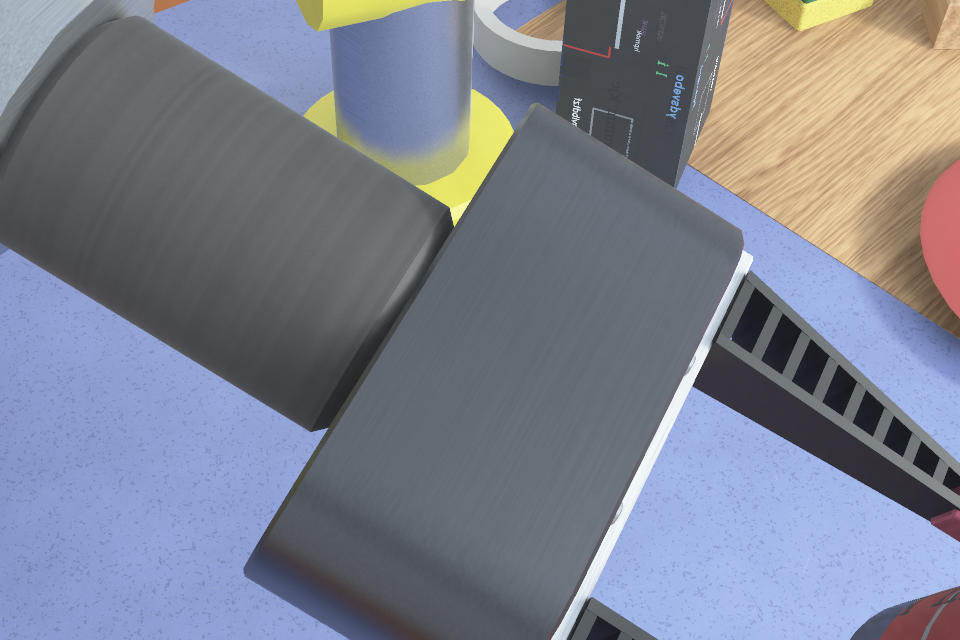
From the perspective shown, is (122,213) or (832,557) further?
(832,557)

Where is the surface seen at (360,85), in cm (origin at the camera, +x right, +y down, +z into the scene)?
(-5.3, -10.4, 58.3)

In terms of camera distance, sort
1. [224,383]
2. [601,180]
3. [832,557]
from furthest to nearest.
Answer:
[224,383] > [832,557] > [601,180]

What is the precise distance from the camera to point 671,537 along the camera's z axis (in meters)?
0.55

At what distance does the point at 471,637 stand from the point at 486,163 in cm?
43.1

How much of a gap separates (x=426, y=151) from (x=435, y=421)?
0.39 meters

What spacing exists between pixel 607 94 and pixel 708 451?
0.18 meters

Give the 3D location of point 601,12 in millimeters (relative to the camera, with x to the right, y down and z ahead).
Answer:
(56, -141, 605)

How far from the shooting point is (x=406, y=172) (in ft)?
2.02

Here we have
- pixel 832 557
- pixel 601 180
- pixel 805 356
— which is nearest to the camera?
pixel 601 180

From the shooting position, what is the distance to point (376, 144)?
23.88 inches

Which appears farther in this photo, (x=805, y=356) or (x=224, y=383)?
(x=224, y=383)

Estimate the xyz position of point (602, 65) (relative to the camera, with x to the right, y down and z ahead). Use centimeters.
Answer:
(5.8, -12.1, 62.7)

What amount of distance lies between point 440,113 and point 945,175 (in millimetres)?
261

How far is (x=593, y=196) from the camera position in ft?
0.84

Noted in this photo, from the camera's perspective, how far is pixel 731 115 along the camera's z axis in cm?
71.5

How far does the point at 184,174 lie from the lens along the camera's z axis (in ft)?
0.77

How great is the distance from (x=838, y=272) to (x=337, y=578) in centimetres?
46.9

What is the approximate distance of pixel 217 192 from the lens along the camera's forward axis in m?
0.24

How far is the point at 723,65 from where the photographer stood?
0.74 meters

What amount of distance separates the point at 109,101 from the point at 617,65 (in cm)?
41.7

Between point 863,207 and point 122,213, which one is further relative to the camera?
point 863,207

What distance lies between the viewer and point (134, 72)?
0.785 ft
